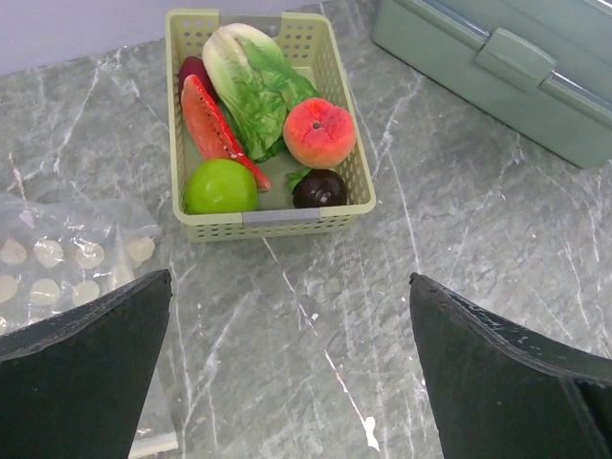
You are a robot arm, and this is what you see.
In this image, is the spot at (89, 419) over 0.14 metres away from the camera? no
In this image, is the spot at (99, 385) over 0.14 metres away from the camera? no
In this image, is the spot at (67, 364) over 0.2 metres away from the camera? no
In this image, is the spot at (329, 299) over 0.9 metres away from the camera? no
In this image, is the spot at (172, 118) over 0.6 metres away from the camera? no
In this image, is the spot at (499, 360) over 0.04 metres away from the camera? yes
